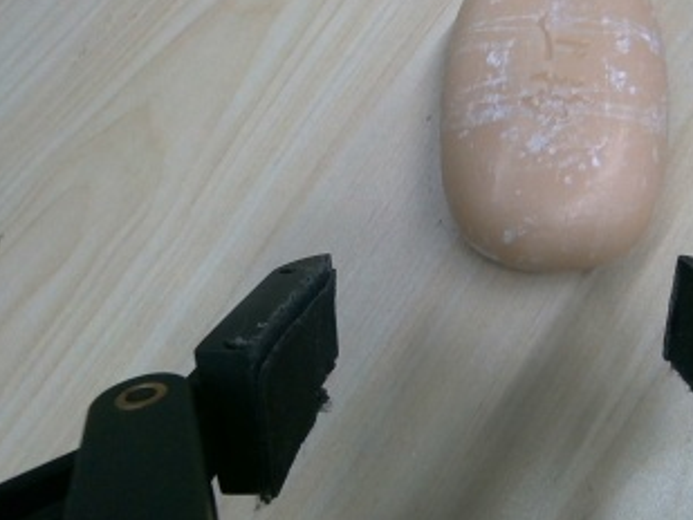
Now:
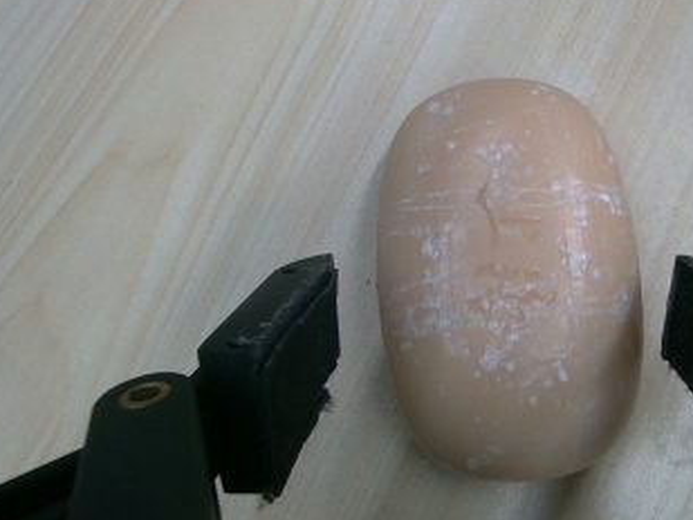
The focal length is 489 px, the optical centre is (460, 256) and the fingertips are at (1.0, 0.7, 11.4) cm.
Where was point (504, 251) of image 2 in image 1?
[556, 63]
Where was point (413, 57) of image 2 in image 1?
out of view
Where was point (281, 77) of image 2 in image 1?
out of view
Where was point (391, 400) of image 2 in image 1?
[437, 213]
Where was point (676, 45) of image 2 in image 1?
out of view
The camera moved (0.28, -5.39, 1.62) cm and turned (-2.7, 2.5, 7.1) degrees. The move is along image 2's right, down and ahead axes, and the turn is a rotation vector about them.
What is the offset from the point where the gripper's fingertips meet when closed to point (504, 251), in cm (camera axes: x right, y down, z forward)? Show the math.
In image 1: (556, 63)
Lens distortion: small
Corrected for the turn = (556, 63) rotated by (2.7, -2.5, -7.1) degrees = (510, 28)
Shift in y = 28 - 251 = -223 px
Pixels from centre = 28 - 256 = -228 px
Depth = (focal length * move down - pixels from centre * move ahead) / shift = (489 * (-5.39) - (-228) * 1.62) / (-223) = (-2635.71 - (-369.36)) / (-223) = -2266.35 / (-223) = 10.2 cm
Right of the camera = (x - centre x) * depth / focal length = (504 - 460) * 10.2 / 489 = 0.9 cm
Down from the camera = (y - centre y) * depth / focal length = (251 - 256) * 10.2 / 489 = -0.1 cm
Offset = (right, down, depth) - fingertips = (0.9, -0.1, 10.2) - (1.0, 0.7, 11.4) = (-0.1, -0.8, -1.2) cm
Between the fingers? maybe
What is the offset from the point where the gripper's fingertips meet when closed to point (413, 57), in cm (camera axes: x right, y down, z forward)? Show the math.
In image 1: out of view, so can't triangulate
Depth by eye ≈ 14.0 cm
Right of the camera = (x - centre x) * depth / focal length = (413 - 460) * 14.0 / 489 = -1.3 cm
Down from the camera = (y - centre y) * depth / focal length = (57 - 256) * 14.0 / 489 = -5.7 cm
Offset = (right, down, depth) - fingertips = (-1.3, -5.7, 14.0) - (1.0, 0.7, 11.4) = (-2.3, -6.4, 2.6) cm
Between the fingers? no
